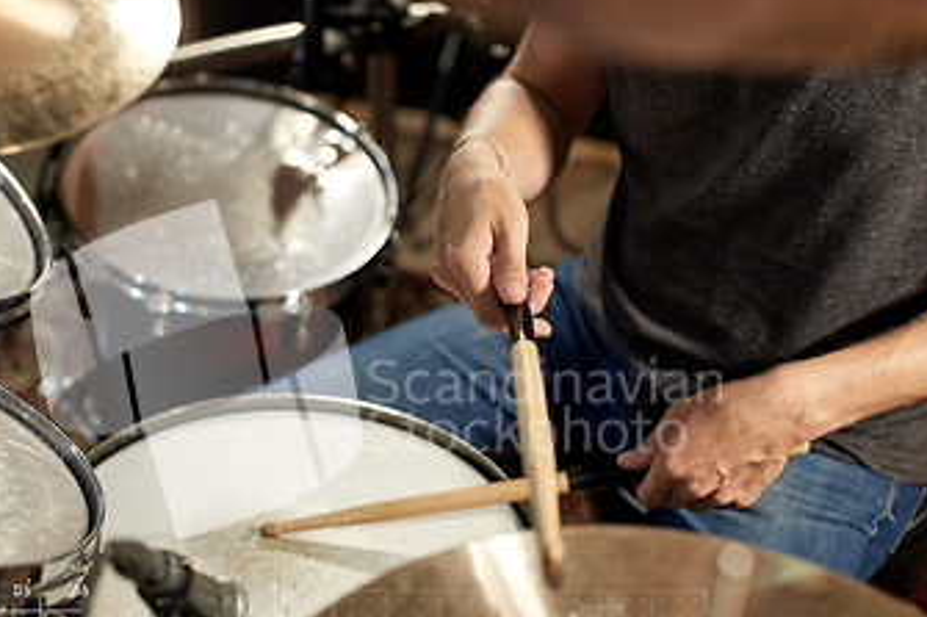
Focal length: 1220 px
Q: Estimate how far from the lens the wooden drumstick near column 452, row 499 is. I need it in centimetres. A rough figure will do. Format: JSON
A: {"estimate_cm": 92}
